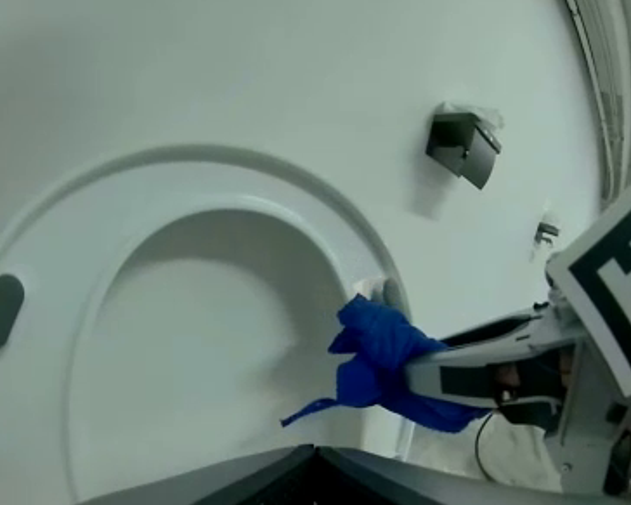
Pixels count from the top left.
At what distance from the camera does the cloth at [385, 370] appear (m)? 0.165 m.
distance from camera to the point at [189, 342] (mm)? 145 mm.
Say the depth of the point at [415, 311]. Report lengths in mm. 743 mm.
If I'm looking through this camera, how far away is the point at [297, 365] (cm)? 19.2 cm.
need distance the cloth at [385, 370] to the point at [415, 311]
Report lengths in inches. 25.0 in.
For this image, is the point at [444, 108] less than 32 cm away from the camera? No.
